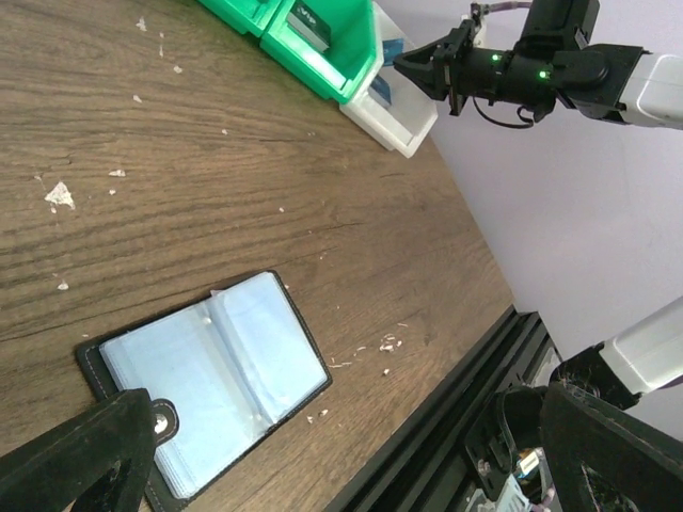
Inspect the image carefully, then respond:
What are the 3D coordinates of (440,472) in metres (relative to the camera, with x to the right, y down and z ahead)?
(0.089, 0.200, 0.391)

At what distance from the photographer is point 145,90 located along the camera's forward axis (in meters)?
0.33

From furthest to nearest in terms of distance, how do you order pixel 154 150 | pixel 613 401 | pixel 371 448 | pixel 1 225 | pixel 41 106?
pixel 613 401 → pixel 371 448 → pixel 154 150 → pixel 41 106 → pixel 1 225

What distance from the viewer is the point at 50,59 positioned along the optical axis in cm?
28.2

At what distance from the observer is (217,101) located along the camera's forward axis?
1.257ft

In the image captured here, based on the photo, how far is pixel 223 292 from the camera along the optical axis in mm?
291

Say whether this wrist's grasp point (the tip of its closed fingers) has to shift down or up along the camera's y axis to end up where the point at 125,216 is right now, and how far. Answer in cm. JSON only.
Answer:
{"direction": "up", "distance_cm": 6.4}

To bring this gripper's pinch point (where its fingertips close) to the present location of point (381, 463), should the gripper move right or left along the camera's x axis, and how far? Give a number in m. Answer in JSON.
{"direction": "right", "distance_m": 0.029}

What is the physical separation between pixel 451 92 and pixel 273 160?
26.4 cm

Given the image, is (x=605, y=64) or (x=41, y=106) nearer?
(x=41, y=106)

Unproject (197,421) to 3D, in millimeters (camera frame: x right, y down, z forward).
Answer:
(-86, 95, 243)

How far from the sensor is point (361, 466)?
1.080 ft

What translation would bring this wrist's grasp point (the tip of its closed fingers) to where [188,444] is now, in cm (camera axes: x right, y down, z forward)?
(-8.9, 6.9, 13.9)

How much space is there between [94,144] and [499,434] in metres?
0.47

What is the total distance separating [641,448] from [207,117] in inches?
14.87

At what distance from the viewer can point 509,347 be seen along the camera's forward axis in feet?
1.99

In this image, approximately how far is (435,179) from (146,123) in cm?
46.6

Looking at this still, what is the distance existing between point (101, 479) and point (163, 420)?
14.3cm

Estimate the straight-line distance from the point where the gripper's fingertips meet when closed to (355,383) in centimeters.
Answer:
27.7

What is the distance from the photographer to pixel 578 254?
68.6 centimetres

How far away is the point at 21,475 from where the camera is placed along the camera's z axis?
2.30 inches

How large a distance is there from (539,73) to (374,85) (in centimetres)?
23.9

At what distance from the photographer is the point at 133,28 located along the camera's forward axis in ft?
1.14

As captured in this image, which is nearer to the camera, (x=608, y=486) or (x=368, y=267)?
(x=608, y=486)

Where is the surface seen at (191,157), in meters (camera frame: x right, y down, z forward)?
(-0.124, -0.082, 0.334)

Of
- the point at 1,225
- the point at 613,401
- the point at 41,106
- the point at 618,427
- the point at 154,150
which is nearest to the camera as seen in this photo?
the point at 618,427

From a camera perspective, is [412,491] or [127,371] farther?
[412,491]
